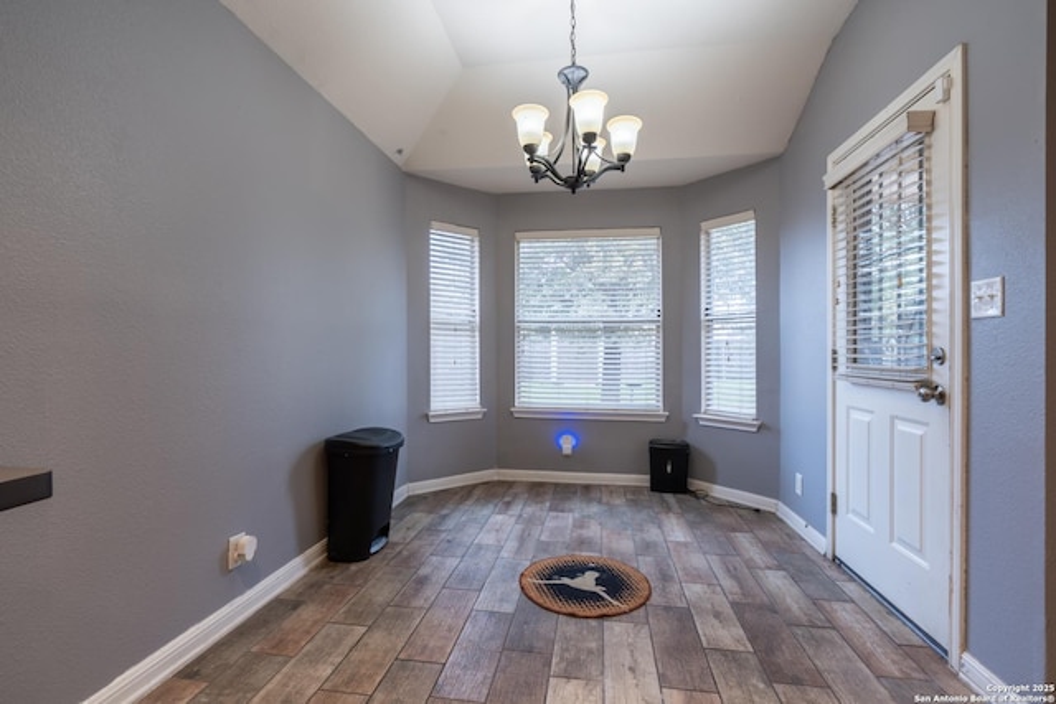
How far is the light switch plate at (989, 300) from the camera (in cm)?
153.0
